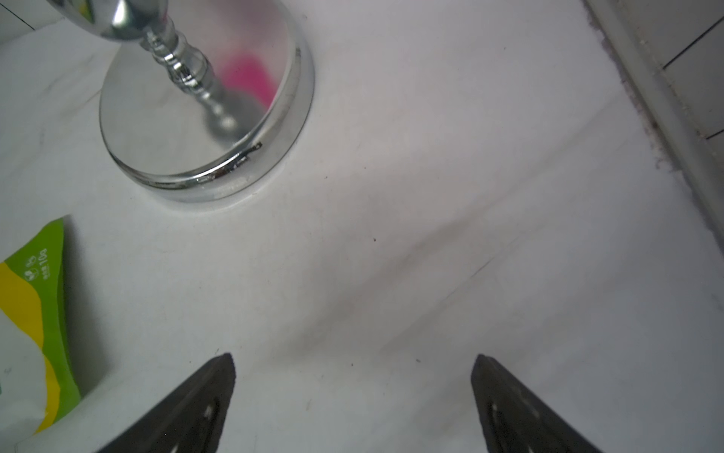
Centering the claw on the silver swirl-armed stand at pixel (204, 117) means moving it 9.4 cm left and 7.4 cm up.
